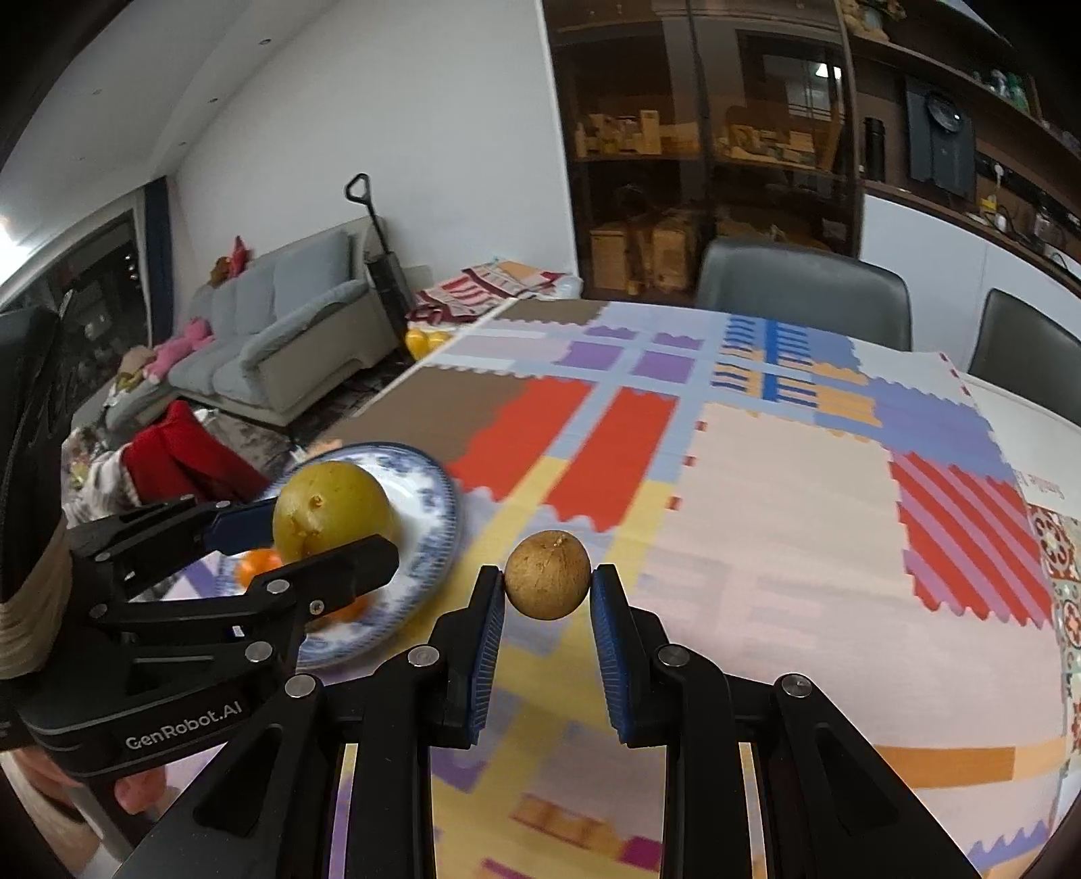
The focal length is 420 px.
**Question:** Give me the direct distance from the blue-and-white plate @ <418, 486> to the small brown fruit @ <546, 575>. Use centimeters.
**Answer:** 23 cm

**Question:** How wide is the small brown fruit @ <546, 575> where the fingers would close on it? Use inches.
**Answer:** 1 in

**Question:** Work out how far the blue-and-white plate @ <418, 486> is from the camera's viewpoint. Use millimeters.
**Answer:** 320 mm

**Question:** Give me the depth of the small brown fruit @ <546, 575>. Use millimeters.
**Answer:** 115 mm

